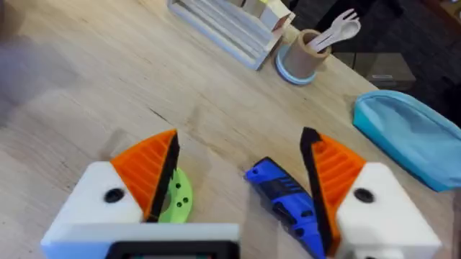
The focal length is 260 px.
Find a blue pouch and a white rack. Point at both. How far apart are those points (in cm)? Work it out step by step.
Blue pouch: pixel (410, 137), depth ≈ 43.2 cm
White rack: pixel (224, 29), depth ≈ 43.1 cm
Gap in the image plane ≈ 35.4 cm
Depth gap = 43.2 - 43.1 = 0.1 cm
Straight-line distance = √(gap in the image plane² + depth gap²) = √(35.4² + 0.1²) = 35.4 cm
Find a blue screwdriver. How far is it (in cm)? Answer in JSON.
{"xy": [284, 198], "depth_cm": 31.7}
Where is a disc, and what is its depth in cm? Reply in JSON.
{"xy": [175, 198], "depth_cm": 30.4}
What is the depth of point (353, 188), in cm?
12.0
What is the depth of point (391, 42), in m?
2.077
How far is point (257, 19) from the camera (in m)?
0.413
